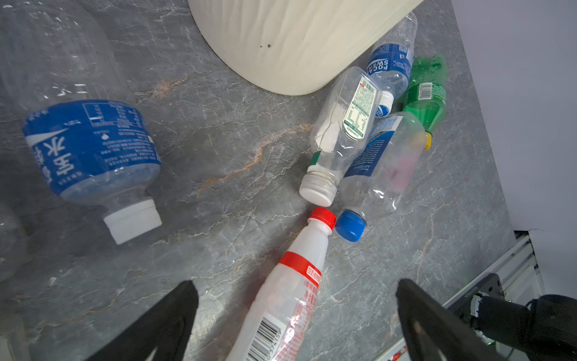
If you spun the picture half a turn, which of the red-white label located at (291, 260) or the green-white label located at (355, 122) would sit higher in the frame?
the red-white label
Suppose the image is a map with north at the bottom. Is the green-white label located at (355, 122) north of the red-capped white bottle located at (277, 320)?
no
